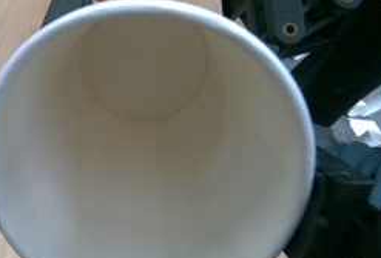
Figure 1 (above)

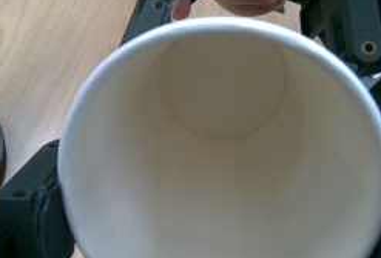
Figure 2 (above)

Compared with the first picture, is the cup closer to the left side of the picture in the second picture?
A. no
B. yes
A
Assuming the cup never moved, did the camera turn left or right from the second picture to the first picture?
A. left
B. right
B
